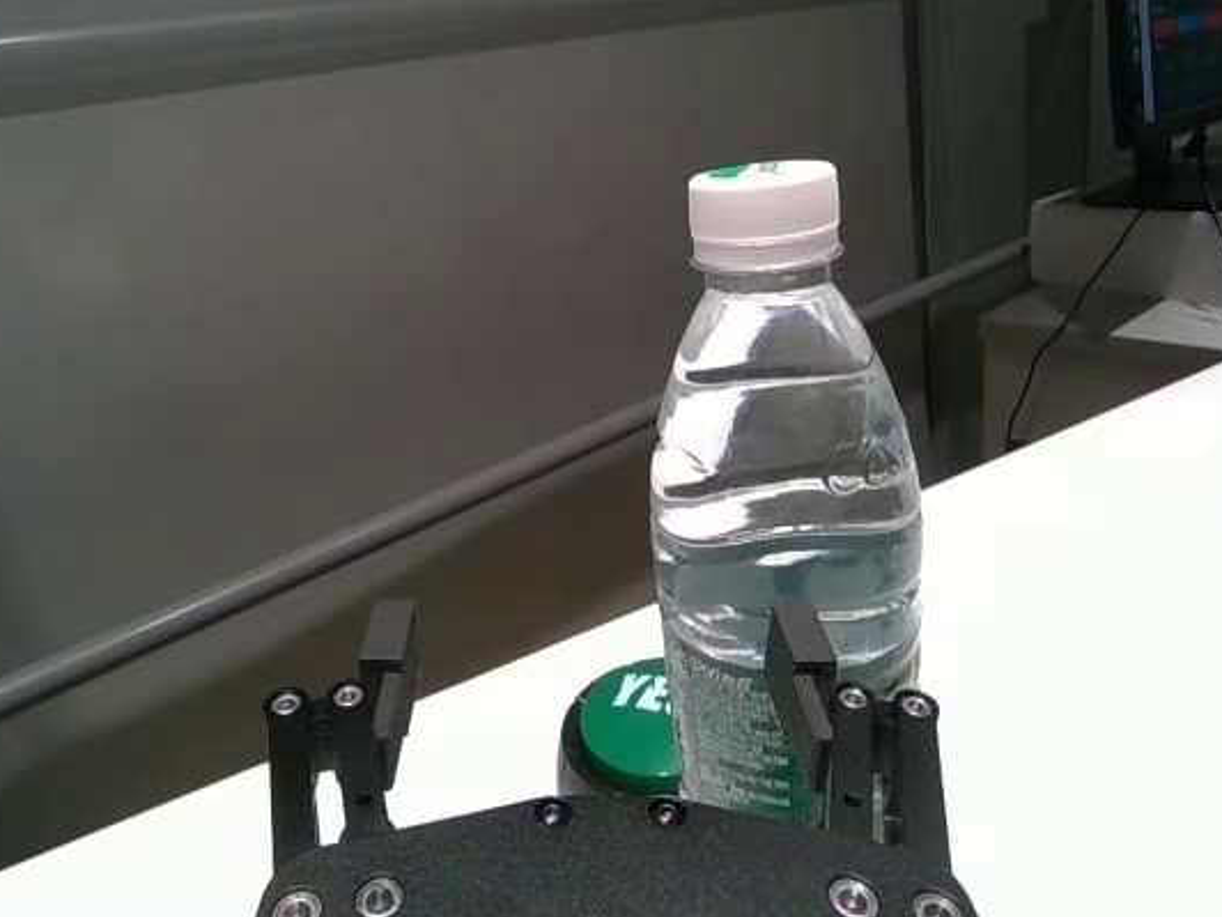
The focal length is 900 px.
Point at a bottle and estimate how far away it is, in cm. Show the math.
Location: (786, 492)
Endpoints: (650, 500), (916, 485)
Size in pixels = √((916 - 650)² + (500 - 485)²) = 266 px
Real size ≈ 6.0 cm
Distance = focal length · real size / size in pixels = 900 · 6.0 / 266 = 20.3 cm
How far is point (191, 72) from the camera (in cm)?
51.2
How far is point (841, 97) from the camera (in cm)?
114.5
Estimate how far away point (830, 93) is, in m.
1.132
